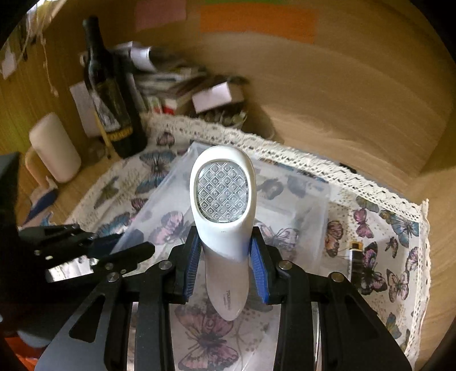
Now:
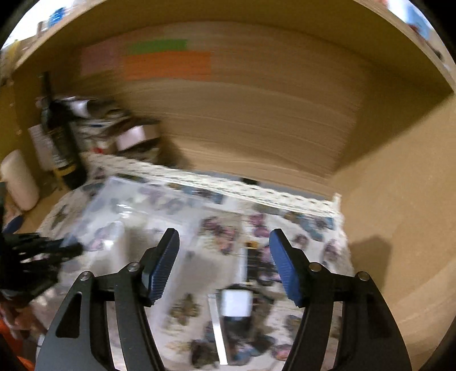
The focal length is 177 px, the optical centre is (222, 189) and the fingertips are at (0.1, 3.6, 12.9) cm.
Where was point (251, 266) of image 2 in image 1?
[357, 272]
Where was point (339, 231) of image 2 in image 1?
[423, 239]
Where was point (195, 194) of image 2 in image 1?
[295, 176]
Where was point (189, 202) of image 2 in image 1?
[290, 186]
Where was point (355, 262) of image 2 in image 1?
[434, 275]
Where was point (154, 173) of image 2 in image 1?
[243, 144]
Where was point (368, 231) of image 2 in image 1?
[448, 244]
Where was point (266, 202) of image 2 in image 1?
[366, 196]
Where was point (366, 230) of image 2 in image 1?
[448, 243]
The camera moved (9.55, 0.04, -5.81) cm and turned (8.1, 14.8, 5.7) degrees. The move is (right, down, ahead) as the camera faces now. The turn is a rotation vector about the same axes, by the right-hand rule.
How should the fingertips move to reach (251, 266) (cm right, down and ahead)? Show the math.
Match in image 1: (357, 272)
Lens distortion: too large to triangulate
Depth by eye ≈ 24.4 cm
Right of the camera ≈ 4.3 cm
Down from the camera ≈ 11.6 cm
From the fingertips = (right, down, depth) - fingertips = (4.3, 11.6, 24.4) - (0.1, 3.6, 12.9) = (4.2, 8.0, 11.5) cm
Between the fingers? no
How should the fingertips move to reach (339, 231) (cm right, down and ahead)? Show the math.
Match in image 1: (423, 239)
Lens distortion: too large to triangulate
Depth by eye ≈ 25.9 cm
Right of the camera ≈ 20.9 cm
Down from the camera ≈ 7.4 cm
From the fingertips = (right, down, depth) - fingertips = (20.9, 7.4, 25.9) - (0.1, 3.6, 12.9) = (20.8, 3.8, 13.0) cm
Between the fingers? no
